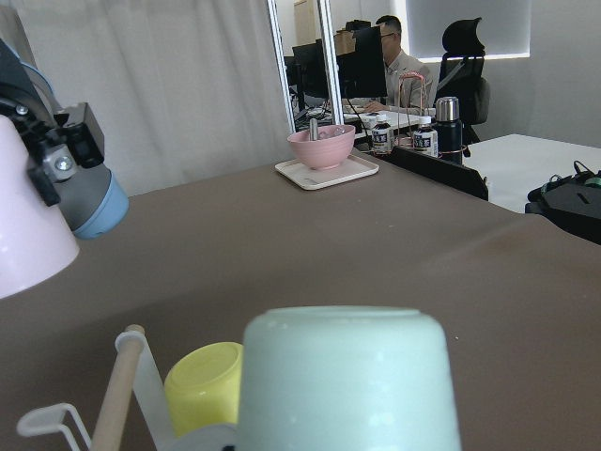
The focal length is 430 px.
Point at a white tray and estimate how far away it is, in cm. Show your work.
Location: (353, 168)
Opposite edges: (285, 176), (378, 168)
Size in the image = √((378 - 285)² + (176 - 168)²) = 93 px
Real size ≈ 25.5 cm
Distance from the camera = focal length × real size / size in the image = 430 × 25.5 / 93 = 117.9 cm
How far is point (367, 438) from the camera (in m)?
0.09
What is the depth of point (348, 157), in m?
1.30
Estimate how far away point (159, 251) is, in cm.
89.0
